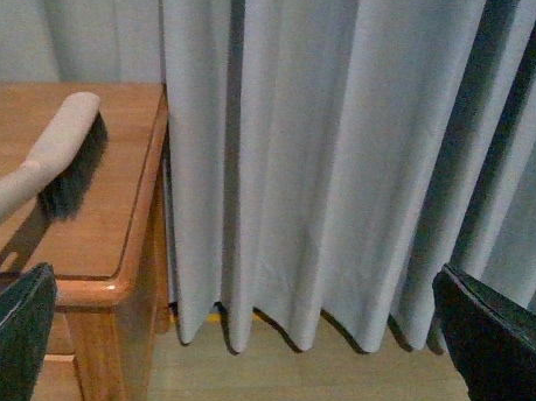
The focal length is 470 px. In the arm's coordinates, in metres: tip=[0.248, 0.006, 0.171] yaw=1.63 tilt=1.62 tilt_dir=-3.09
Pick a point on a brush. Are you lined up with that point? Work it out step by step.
Brush: pixel (51, 166)
Where the gripper would land if lowered vertically: below the picture
Error right in the picture ~ -0.134 m
Error up in the picture ~ 0.263 m
Picture right, in the arm's axes = (cos(yaw), sin(yaw)) = (cos(1.63), sin(1.63)) = (-0.059, 0.998)
Picture up, in the arm's axes = (-sin(yaw), cos(yaw)) = (-0.998, -0.059)
Move = error right * picture right + error up * picture up = -0.134 * (-0.059, 0.998) + 0.263 * (-0.998, -0.059) = (-0.255, -0.149) m
New position = tip + move = (0.248, 0.006) + (-0.255, -0.149) = (-0.007, -0.143) m
Distance to move = sqrt((-0.255)**2 + (-0.149)**2) = 0.295 m
Lined up (within 0.02 m)? 0.295 >= 0.02, so no
